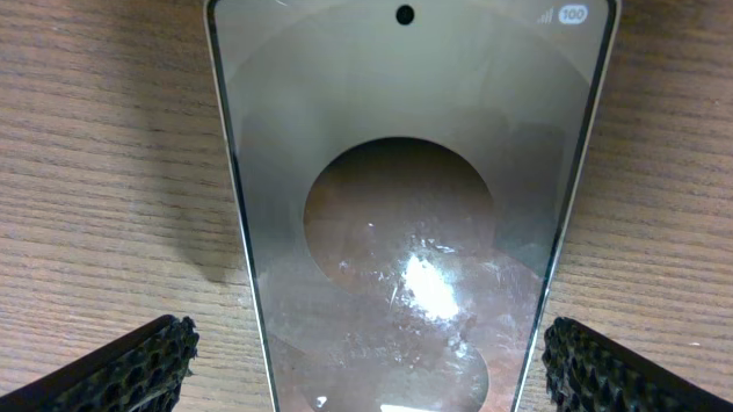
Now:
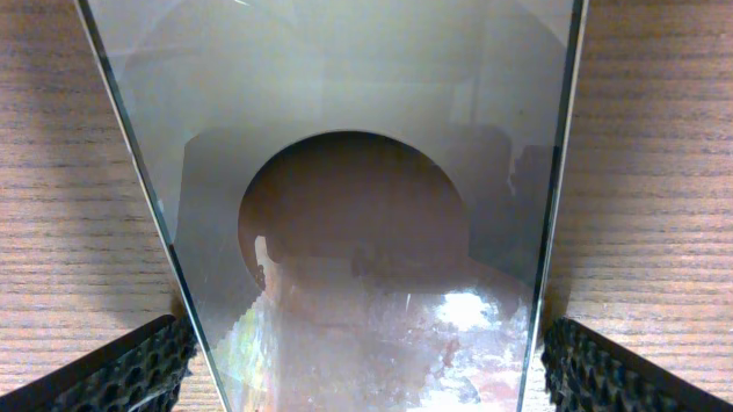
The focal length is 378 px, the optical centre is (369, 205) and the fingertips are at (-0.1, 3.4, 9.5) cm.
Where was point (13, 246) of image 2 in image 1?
[97, 193]
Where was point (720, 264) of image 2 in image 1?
[689, 286]
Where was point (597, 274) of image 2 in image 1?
[588, 282]
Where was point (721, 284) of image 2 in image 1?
[687, 304]
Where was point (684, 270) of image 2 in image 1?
[659, 289]
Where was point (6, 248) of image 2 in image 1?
[90, 194]
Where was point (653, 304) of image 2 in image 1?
[630, 314]
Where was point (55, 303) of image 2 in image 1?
[121, 247]
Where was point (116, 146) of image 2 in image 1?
[209, 121]
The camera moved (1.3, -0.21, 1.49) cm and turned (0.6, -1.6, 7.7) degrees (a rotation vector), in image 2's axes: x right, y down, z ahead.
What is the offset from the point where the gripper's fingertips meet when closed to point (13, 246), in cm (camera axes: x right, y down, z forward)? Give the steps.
Match in image 1: (97, 193)
Lens distortion: small
Without the rotation = (97, 193) rotated by (-0.6, 1.6, -7.7) degrees = (114, 232)
Parallax in x = 114 - 13 = 101 px
Pixels from centre = 114 - 369 = -255 px
Depth = (focal length × move right - pixels from centre × move ahead) / parallax = (378 × 1.3 - (-255) × 1.49) / 101 = (491.4 - (-379.95)) / 101 = 871.35 / 101 = 8.6 cm
Right of the camera = (x - centre x) × depth / focal length = (13 - 369) × 8.6 / 378 = -8.1 cm
Down from the camera = (y - centre y) × depth / focal length = (246 - 205) × 8.6 / 378 = 0.9 cm
From the fingertips = (right, down, depth) - fingertips = (-8.1, 0.9, 8.6) - (-0.1, 3.4, 9.5) = (-8.0, -2.5, -0.9) cm
Is that point where the fingertips would close? no
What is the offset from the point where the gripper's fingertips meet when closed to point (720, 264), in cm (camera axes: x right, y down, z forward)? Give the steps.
Match in image 1: (689, 286)
Lens distortion: small
Without the rotation = (689, 286) rotated by (-0.6, 1.6, -7.7) degrees = (717, 247)
Parallax in y = 247 - 264 = -17 px
Pixels from centre = 247 - 205 = 42 px
Depth = (focal length × move down - pixels from centre × move ahead) / parallax = (378 × (-0.21) - 42 × 1.49) / (-17) = (-79.38 - 62.58) / (-17) = -141.96 / (-17) = 8.4 cm
Right of the camera = (x - centre x) × depth / focal length = (720 - 369) × 8.4 / 378 = 7.8 cm
Down from the camera = (y - centre y) × depth / focal length = (264 - 205) × 8.4 / 378 = 1.3 cm
From the fingertips = (right, down, depth) - fingertips = (7.8, 1.3, 8.4) - (-0.1, 3.4, 9.5) = (7.9, -2.1, -1.1) cm
Is that point where the fingertips would close? no
